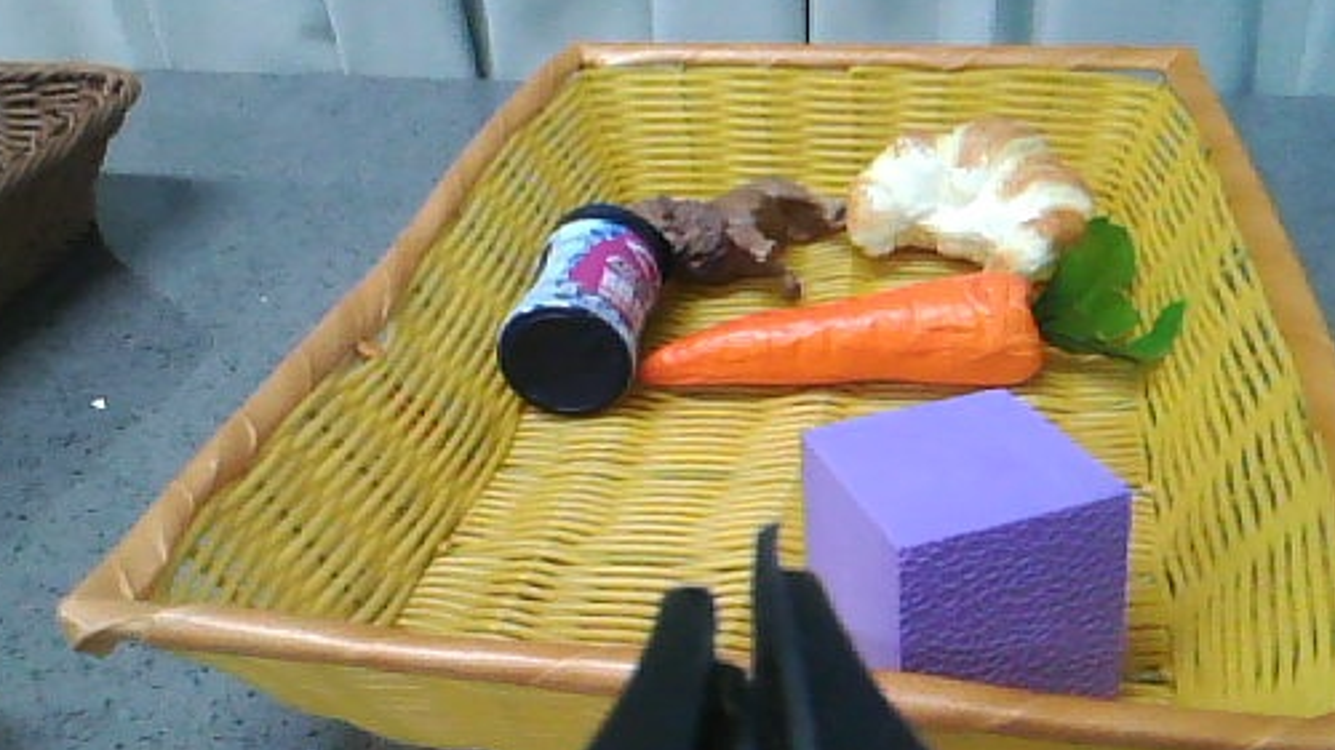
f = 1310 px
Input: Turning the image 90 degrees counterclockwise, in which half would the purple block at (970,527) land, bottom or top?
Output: Top
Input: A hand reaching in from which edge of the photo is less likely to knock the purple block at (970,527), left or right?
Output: Left
